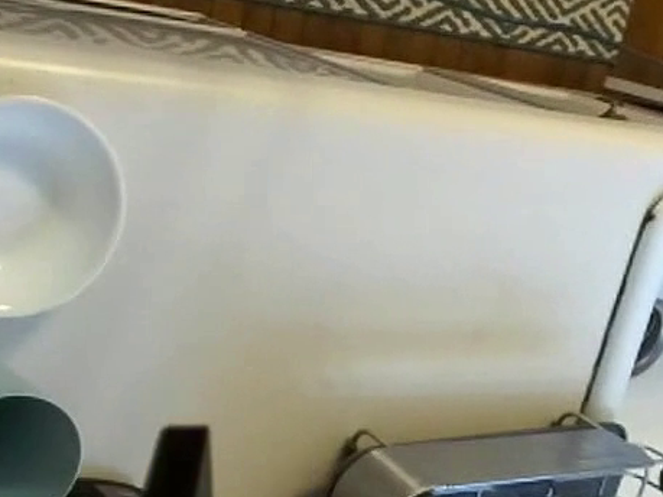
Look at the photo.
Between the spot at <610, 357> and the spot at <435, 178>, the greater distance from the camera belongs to the spot at <610, 357>.
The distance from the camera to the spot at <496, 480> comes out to 0.822 meters.
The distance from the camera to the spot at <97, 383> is 0.738 meters.
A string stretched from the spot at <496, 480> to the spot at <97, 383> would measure 0.318 meters.
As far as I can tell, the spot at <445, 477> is 0.809 meters from the camera.
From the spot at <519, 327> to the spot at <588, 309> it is 0.084 meters.
